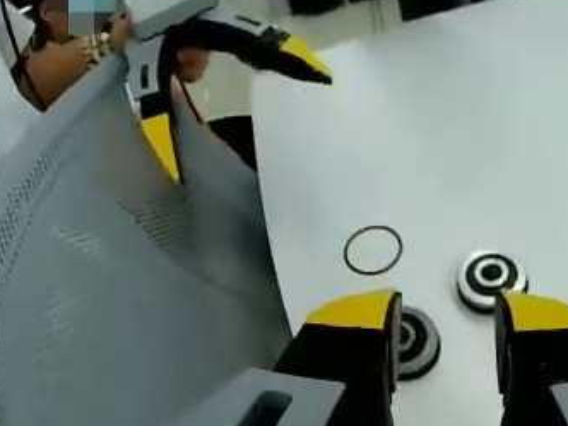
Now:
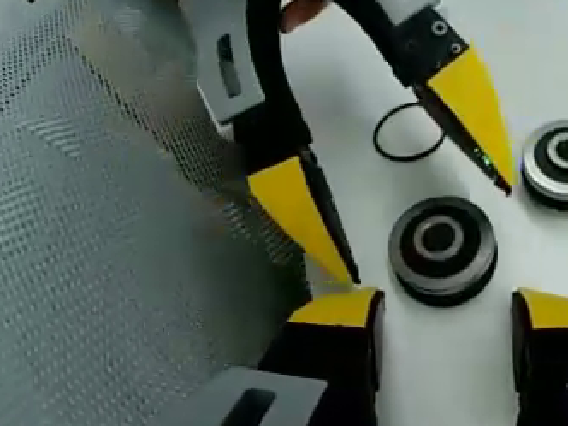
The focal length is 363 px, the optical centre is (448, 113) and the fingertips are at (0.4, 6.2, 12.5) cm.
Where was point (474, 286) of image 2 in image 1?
[423, 368]
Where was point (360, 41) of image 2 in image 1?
[329, 163]
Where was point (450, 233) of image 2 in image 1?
[406, 332]
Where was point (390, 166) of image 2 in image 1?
[359, 279]
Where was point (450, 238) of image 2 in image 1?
[406, 336]
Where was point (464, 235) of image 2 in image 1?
[415, 334]
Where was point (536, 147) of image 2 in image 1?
[467, 269]
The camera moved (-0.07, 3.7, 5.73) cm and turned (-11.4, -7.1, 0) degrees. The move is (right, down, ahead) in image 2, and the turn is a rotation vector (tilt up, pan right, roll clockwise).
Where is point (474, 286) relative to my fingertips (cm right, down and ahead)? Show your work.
Match in image 1: (423, 368)
Lens distortion: too large to triangulate
Depth by eye ≈ 12.3 cm
Right of the camera ≈ 1.0 cm
Down from the camera ≈ 6.4 cm
From the fingertips = (right, down, depth) − fingertips = (1.0, 6.4, 12.3) − (0.4, 6.2, 12.5) = (0.6, 0.2, -0.2) cm
If I closed now, would that point be between the fingertips? yes
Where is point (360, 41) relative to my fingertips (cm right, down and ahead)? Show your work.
Match in image 1: (329, 163)
Lens distortion: too large to triangulate
Depth by eye ≈ 28.7 cm
Right of the camera ≈ -7.2 cm
Down from the camera ≈ -5.9 cm
From the fingertips = (right, down, depth) − fingertips = (-7.2, -5.9, 28.7) − (0.4, 6.2, 12.5) = (-7.6, -12.1, 16.2) cm
If I closed now, would that point be between the fingertips? no
